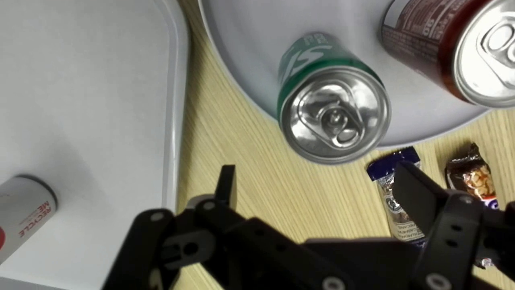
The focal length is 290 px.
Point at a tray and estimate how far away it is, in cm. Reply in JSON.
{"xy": [254, 28], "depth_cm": 22.7}
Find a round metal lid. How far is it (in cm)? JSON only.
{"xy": [485, 50], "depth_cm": 12.7}
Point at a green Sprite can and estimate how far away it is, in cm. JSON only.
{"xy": [333, 102], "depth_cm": 14.1}
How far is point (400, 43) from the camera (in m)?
0.183
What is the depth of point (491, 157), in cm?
26.4
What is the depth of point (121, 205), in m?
0.316
